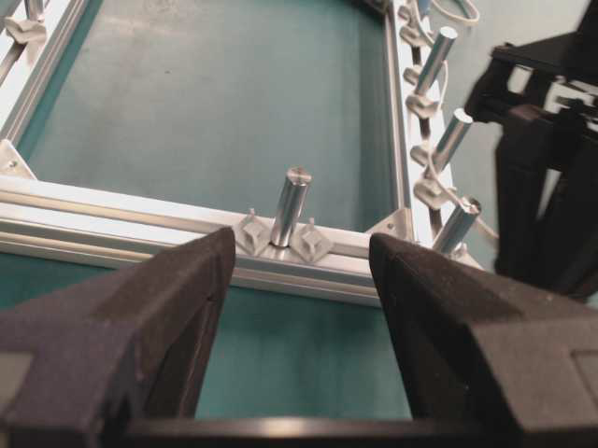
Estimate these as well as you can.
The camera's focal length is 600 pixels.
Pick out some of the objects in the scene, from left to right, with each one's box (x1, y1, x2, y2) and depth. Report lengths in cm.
- aluminum profile frame: [0, 0, 452, 306]; 30.3 cm
- grey plastic clip: [4, 17, 47, 45]; 38.2 cm
- grey plastic clip: [233, 208, 270, 256]; 31.6 cm
- silver metal rod: [271, 167, 312, 247]; 28.3 cm
- grey plastic clip: [290, 217, 334, 263]; 32.1 cm
- grey plastic clip: [414, 176, 456, 210]; 36.8 cm
- silver metal rod: [415, 26, 458, 95]; 39.2 cm
- silver metal rod: [432, 108, 473, 173]; 34.7 cm
- silver metal rod: [433, 197, 481, 255]; 30.9 cm

